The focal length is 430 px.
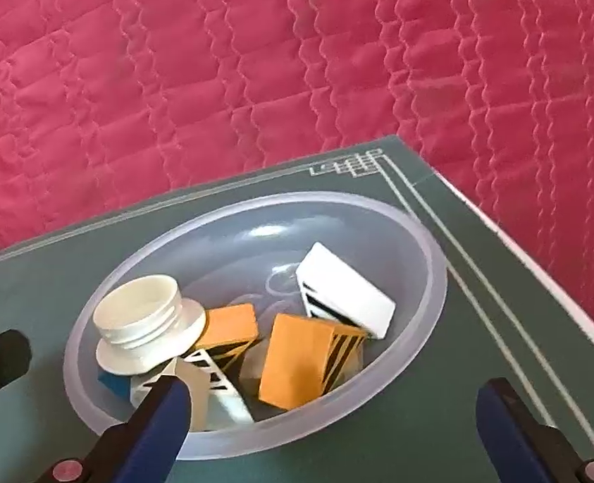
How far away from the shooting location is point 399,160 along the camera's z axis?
438 mm

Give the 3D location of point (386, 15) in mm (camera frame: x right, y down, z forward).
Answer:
(101, -270, 458)

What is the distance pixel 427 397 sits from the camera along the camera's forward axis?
0.18m

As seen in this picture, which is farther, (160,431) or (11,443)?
(11,443)

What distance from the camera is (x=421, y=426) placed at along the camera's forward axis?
0.17 m

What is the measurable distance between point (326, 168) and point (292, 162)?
63mm

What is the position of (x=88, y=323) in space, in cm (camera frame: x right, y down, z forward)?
(-13.1, 4.9, 24.6)

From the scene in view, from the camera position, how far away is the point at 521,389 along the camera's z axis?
0.17 meters

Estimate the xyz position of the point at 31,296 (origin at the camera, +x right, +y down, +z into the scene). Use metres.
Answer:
(-0.270, 0.052, 0.377)

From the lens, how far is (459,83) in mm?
495

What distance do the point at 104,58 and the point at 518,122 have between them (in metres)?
0.54

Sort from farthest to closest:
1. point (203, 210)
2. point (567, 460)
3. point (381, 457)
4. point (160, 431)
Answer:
point (203, 210)
point (381, 457)
point (160, 431)
point (567, 460)

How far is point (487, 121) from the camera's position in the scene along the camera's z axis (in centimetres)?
51.4

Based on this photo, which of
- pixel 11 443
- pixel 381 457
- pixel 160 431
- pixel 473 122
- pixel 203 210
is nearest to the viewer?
pixel 160 431

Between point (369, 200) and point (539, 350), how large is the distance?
0.491 ft

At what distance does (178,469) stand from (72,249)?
352 mm

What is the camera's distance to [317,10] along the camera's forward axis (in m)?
0.45

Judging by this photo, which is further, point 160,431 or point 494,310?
point 494,310

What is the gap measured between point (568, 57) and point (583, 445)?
0.55 metres

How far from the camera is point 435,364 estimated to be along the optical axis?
7.83 inches

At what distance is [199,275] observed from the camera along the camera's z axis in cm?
31.7

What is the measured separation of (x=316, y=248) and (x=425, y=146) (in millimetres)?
350

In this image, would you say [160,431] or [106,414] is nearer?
[160,431]
